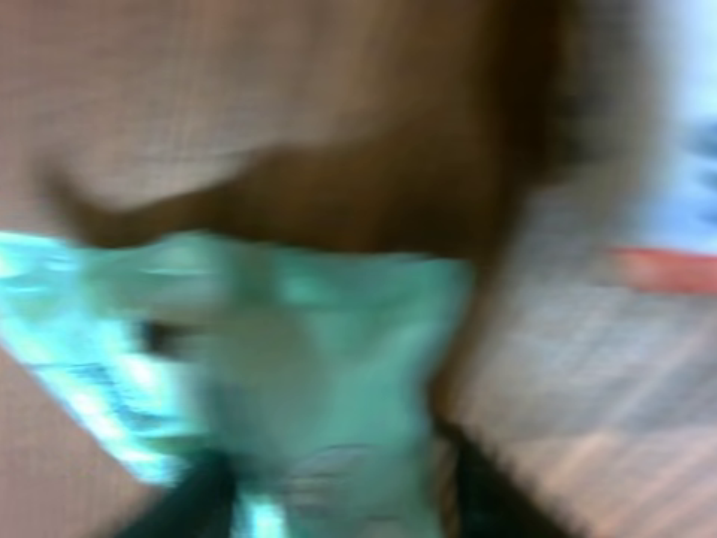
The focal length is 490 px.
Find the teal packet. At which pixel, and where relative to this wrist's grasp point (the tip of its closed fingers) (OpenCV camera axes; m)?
(278, 372), offset (-0.011, -0.018, -0.018)

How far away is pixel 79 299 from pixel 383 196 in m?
0.057

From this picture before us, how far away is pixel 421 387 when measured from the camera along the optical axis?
96mm

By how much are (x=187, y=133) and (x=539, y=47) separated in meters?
0.054

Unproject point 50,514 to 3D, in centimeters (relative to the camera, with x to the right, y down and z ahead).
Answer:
(-9.7, 7.8, 15.0)

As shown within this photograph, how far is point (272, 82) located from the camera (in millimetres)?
72

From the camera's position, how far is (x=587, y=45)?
6.2 cm

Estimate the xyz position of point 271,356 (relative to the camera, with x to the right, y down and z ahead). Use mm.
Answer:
(-14, 14, 78)

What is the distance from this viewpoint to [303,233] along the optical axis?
84 mm

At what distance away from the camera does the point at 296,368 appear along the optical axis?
7.7 centimetres

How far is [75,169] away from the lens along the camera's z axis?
0.279ft

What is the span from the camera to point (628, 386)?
8.9 centimetres

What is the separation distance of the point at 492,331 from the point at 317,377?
1.29 inches

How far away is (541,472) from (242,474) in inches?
2.54

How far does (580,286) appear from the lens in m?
0.081
